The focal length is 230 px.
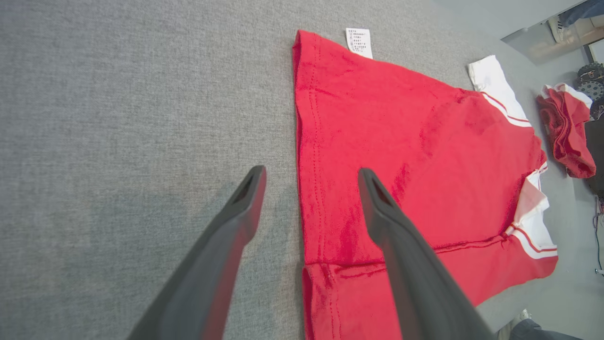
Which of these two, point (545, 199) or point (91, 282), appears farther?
point (545, 199)

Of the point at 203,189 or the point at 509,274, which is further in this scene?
the point at 509,274

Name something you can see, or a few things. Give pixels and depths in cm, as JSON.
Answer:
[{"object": "garment", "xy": [401, 118], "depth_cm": 21.5}]

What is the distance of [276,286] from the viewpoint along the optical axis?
0.150 m

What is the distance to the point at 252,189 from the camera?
9.0 centimetres

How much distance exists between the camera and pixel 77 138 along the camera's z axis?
0.374 ft

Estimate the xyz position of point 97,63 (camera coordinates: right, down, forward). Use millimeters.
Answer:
(-111, -54, 121)

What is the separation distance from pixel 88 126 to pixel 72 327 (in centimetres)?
10.1

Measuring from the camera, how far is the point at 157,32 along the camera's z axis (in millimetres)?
137

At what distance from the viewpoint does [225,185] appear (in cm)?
14.2

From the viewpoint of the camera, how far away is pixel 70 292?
4.15 inches

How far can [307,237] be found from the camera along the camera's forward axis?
15.8 cm

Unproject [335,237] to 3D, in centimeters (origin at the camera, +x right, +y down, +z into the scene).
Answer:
(2.6, 5.6, 16.8)

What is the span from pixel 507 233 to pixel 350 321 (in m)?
0.239

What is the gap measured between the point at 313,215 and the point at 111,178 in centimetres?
12.0

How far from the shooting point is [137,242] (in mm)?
120

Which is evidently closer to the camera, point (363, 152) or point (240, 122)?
point (240, 122)

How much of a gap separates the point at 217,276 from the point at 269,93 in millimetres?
127
